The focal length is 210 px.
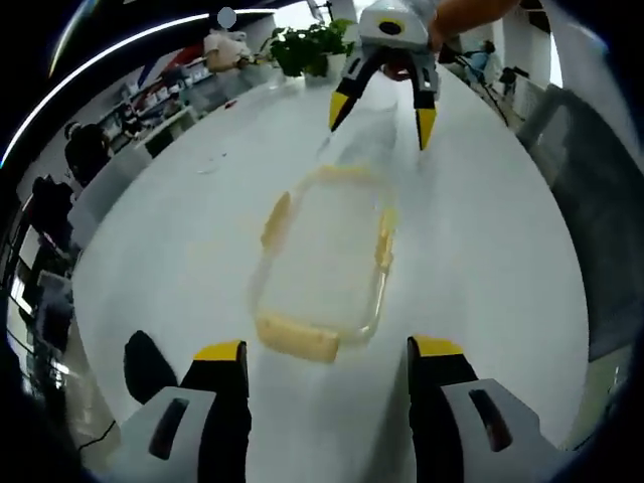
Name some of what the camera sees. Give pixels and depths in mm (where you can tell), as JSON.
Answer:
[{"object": "clear plastic food container", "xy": [327, 267]}, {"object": "white table", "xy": [483, 262], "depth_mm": 152}]

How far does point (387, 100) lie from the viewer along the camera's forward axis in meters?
0.420

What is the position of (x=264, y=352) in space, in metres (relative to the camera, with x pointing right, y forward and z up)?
(-0.049, 0.145, -0.085)

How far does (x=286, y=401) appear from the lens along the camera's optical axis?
11.9cm

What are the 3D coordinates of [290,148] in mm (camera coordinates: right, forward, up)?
(-61, 326, 155)

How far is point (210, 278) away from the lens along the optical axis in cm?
19.7

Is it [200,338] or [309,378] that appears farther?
[200,338]

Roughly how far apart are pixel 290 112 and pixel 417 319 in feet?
1.744

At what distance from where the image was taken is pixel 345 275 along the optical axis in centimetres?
17.3

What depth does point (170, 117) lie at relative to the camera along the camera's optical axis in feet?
7.557

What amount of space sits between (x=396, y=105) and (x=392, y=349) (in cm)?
47.4

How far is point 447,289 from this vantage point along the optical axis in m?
0.147

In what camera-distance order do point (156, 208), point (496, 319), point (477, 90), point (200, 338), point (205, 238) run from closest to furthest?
point (496, 319)
point (200, 338)
point (205, 238)
point (156, 208)
point (477, 90)

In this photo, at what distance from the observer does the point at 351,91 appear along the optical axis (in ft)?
0.653

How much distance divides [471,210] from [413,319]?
134mm

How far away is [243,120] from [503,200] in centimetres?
65.6

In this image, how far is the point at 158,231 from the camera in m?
0.275

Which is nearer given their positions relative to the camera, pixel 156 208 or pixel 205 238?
pixel 205 238
